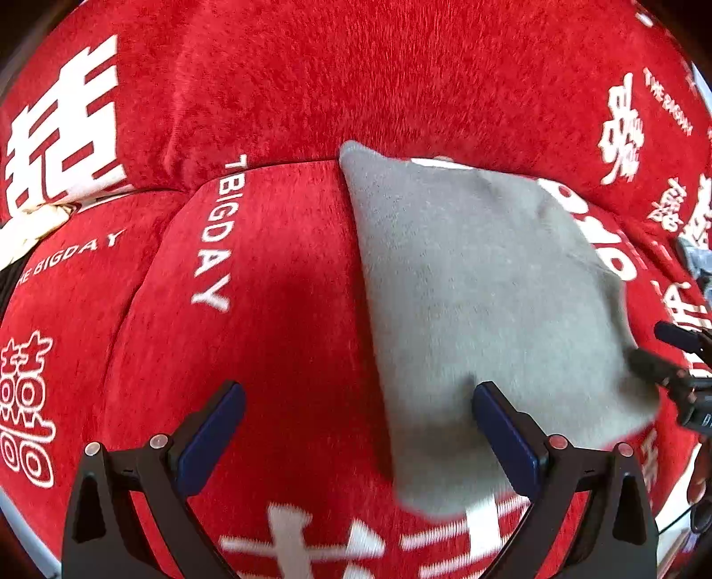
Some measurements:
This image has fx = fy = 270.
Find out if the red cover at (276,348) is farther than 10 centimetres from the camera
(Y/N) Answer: Y
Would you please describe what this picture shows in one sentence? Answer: A gripper with two dark-padded jaws is over a piece of grey cloth lying on a red, fuzzy cover printed with white lettering and characters, with part of another black gripper at the right edge.
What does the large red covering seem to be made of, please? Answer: It seems to be made of a soft, plush fabric.
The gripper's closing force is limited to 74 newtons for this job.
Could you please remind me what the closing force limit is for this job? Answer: The closing force limit is 74 newtons.
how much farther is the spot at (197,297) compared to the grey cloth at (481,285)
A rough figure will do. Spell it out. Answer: five centimetres
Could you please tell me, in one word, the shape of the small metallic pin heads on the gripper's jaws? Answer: Round
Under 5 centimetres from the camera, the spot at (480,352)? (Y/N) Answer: N
